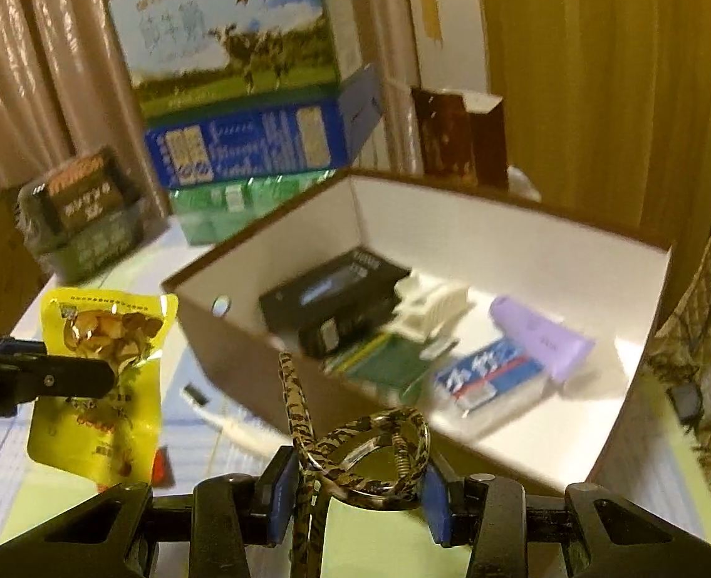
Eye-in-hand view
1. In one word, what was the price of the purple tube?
Unknown
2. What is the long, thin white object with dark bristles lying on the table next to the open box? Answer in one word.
Toothbrush
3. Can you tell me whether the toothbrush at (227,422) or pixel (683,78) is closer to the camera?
The toothbrush at (227,422).
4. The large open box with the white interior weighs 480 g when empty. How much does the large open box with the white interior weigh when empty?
480 g
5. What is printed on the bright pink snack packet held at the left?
The packet is yellow, not pink.
